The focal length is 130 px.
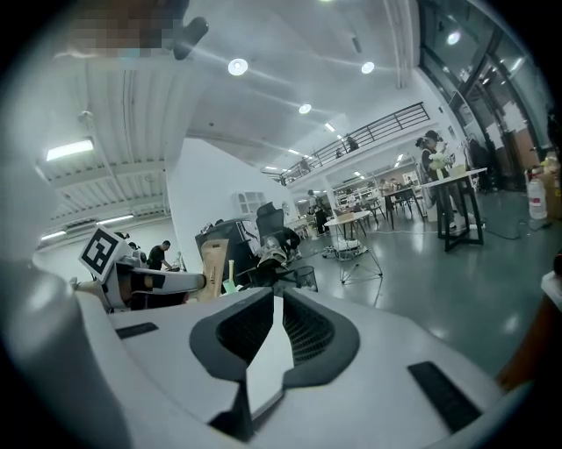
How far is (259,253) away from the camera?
180.9cm

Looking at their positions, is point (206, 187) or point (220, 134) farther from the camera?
point (220, 134)

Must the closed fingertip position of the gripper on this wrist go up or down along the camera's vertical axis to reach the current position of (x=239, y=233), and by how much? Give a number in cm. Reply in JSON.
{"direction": "down", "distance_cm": 12.0}

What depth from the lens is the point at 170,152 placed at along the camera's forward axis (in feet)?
5.473

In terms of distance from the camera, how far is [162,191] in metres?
3.082

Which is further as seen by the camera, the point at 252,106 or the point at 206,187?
the point at 252,106

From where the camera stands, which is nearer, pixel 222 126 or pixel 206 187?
pixel 206 187

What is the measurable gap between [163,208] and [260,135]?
17.701 ft

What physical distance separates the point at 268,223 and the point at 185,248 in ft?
4.457

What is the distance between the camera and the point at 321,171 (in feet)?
19.200

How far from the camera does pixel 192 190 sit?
8.438 ft

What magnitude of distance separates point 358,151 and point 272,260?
563.5 centimetres

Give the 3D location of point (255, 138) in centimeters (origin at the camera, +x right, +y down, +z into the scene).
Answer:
(-118.0, -427.6, 611.2)

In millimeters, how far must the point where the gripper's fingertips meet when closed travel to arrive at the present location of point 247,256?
1910

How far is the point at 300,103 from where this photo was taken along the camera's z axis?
4317mm

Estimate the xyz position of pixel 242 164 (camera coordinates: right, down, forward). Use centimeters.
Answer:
(-118.1, -188.7, 405.3)

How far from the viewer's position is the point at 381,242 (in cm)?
195.8

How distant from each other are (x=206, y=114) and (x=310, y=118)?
4502 millimetres

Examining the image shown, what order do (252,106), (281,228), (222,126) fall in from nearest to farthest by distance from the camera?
1. (281,228)
2. (252,106)
3. (222,126)

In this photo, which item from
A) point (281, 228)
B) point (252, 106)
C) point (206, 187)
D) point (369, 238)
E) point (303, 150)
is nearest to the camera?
point (281, 228)

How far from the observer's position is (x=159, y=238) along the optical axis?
3566mm

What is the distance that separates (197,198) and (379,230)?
165.31 inches

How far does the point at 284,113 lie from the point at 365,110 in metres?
3.661

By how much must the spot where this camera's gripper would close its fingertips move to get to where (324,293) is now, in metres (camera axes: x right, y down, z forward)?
(0.489, 0.705, 1.159)

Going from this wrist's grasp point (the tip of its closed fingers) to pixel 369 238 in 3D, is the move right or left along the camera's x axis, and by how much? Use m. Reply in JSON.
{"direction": "right", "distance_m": 1.866}

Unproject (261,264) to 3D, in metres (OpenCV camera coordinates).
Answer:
(-0.207, 0.495, 1.494)

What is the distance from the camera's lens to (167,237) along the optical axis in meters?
3.749
